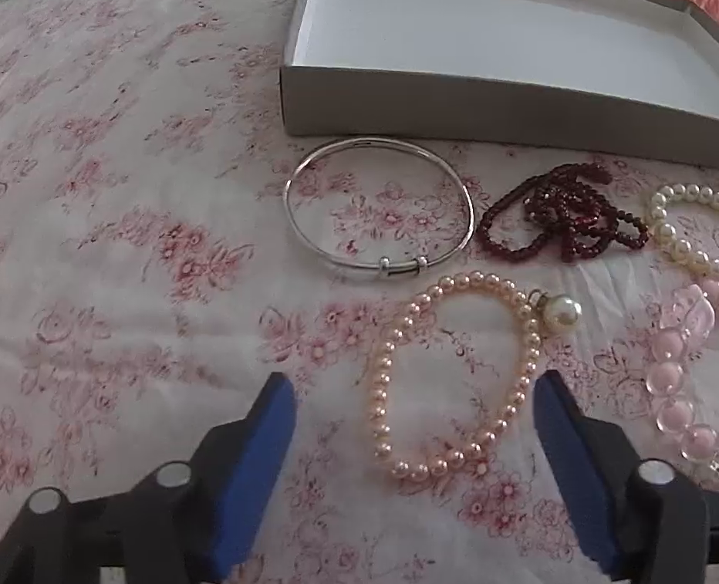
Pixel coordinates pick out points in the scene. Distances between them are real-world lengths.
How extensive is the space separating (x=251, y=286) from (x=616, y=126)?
0.168m

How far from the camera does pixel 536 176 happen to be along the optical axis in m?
0.181

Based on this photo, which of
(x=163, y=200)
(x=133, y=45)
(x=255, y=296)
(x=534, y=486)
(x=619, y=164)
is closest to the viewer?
(x=534, y=486)

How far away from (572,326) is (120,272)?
0.512 feet

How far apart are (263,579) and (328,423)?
4.9 cm

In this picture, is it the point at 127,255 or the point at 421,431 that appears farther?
the point at 127,255

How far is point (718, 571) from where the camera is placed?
99 millimetres

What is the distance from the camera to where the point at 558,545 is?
0.111 meters

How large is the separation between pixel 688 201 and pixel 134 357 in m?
0.243

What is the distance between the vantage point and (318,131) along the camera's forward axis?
0.621ft

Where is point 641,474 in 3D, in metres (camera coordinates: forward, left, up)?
(0.068, -0.048, -0.033)

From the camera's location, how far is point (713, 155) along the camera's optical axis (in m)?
0.189

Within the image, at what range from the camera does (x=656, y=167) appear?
0.646 feet

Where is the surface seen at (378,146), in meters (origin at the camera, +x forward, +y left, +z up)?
(0.192, -0.007, 0.061)

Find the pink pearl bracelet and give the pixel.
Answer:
(457,372)

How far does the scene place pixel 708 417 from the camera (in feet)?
0.423

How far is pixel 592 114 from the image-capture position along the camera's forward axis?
0.175 metres

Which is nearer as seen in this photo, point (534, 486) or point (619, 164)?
point (534, 486)
